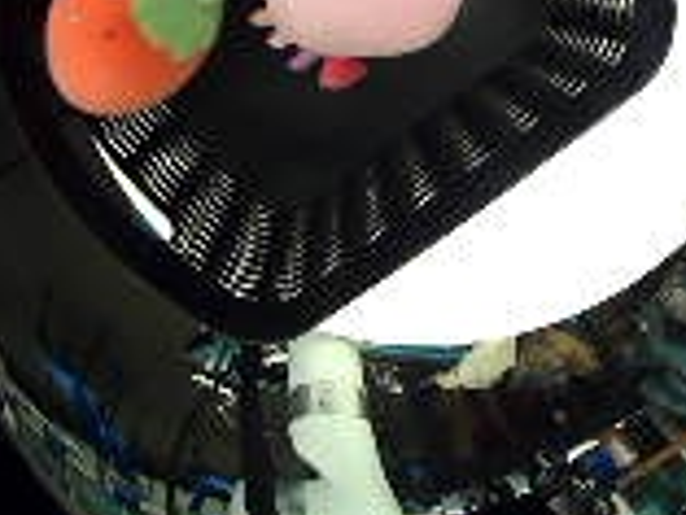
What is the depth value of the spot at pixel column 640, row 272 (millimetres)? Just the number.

434

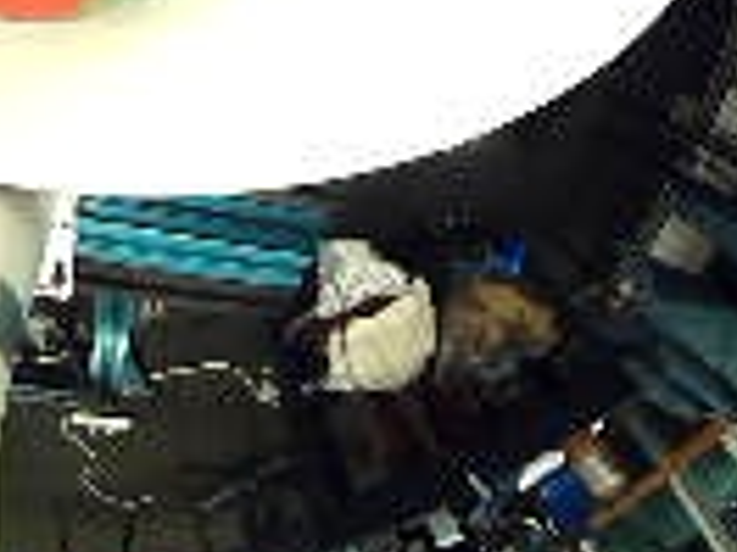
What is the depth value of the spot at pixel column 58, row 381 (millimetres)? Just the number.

539

